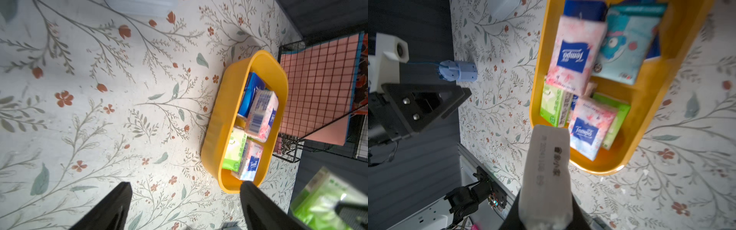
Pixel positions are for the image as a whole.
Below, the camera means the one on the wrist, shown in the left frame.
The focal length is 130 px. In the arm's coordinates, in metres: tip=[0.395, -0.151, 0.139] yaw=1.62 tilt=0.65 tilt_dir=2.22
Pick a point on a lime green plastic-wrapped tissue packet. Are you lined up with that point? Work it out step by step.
Lime green plastic-wrapped tissue packet: pixel (318, 205)
Where the gripper would land, going straight down: (141, 141)
Gap right in the picture ≈ 0.178 m
Gap up in the picture ≈ -0.066 m
Picture right, in the arm's axes = (cos(yaw), sin(yaw)) = (cos(1.62), sin(1.62)) = (-0.049, 0.999)
Picture up, in the arm's axes = (-sin(yaw), cos(yaw)) = (-0.999, -0.049)
Move = gap right × picture right + gap up × picture up = 0.178 × (-0.049, 0.999) + (-0.066) × (-0.999, -0.049) = (0.057, 0.181) m
New position = tip + move = (0.395, -0.151) + (0.057, 0.181) = (0.452, 0.030) m
Length of the move = √(0.057² + 0.181²) = 0.190 m
Lined up (within 0.02 m)? 0.190 ≥ 0.02, so no
